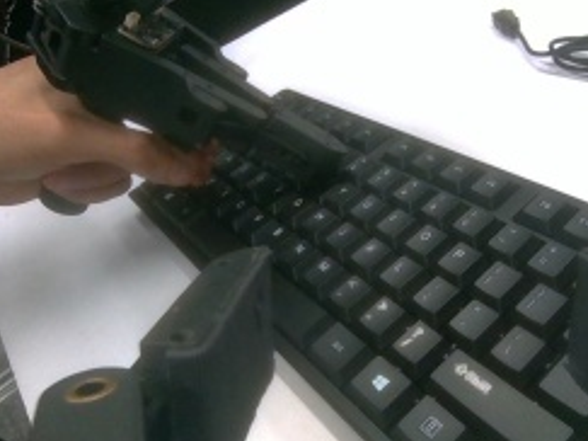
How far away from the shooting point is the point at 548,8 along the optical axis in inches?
15.10

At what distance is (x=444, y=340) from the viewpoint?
175mm

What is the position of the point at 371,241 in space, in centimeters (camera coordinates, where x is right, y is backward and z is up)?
(3.4, -22.4, -0.9)

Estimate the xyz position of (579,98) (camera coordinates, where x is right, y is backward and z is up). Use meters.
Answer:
(0.165, -0.286, 0.071)

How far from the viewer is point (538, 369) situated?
15.5 centimetres

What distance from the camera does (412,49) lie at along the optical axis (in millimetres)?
403

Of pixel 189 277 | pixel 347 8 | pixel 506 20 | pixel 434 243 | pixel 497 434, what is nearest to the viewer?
pixel 497 434

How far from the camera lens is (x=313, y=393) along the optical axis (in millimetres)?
201

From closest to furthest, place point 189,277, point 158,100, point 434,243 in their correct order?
point 434,243 < point 158,100 < point 189,277

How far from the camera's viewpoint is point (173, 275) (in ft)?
0.952

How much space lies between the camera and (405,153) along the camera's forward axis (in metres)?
0.262

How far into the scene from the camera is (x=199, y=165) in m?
0.272

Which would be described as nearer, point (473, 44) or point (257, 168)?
point (257, 168)

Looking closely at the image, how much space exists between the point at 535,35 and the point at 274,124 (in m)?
0.223

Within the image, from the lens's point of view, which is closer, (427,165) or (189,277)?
(427,165)

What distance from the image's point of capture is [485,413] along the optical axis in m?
0.149

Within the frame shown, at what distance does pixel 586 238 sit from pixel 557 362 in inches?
2.06

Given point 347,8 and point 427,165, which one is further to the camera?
point 347,8

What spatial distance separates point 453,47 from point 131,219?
0.255 metres

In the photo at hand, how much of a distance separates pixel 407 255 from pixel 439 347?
0.163ft

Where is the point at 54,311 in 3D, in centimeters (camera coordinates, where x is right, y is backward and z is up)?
(-12.7, -30.2, -4.9)

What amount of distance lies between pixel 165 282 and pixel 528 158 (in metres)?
0.201

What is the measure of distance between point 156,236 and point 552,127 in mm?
234
